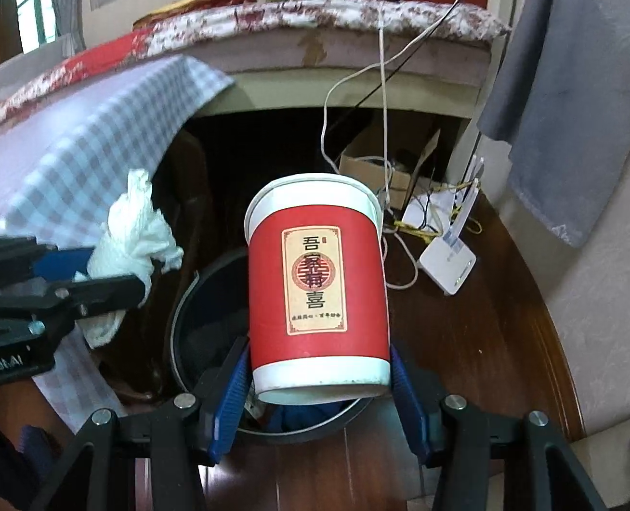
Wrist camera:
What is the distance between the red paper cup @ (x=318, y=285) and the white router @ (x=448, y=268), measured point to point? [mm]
It's about 592 mm.

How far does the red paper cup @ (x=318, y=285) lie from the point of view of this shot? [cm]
Somewhere near 9.6 cm.

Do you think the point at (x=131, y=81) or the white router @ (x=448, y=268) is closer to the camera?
Should be the point at (x=131, y=81).

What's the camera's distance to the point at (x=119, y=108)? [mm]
The depth is 280 mm.

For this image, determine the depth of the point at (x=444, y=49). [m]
About 0.499 m from the camera.

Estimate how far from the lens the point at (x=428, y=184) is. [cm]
It's 80.4 cm away.

